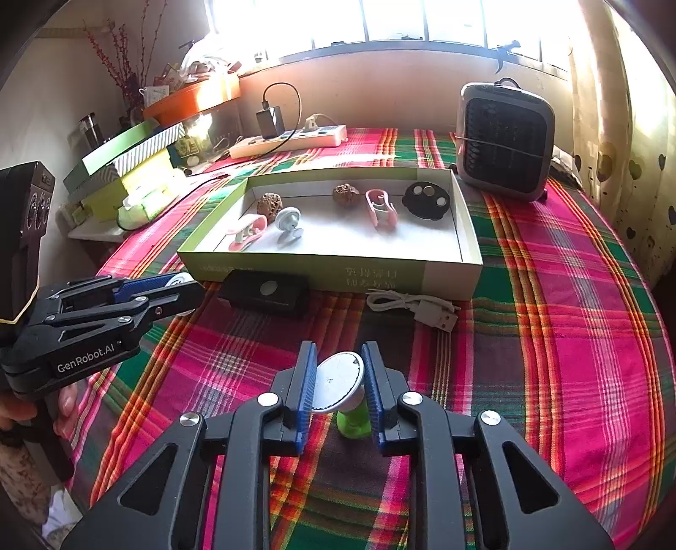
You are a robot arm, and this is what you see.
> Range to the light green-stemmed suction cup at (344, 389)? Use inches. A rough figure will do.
4
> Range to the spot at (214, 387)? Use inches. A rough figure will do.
6
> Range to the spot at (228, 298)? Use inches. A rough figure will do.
7
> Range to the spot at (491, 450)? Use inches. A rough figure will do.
2
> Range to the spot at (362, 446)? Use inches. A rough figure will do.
5
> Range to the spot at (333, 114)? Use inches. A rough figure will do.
22
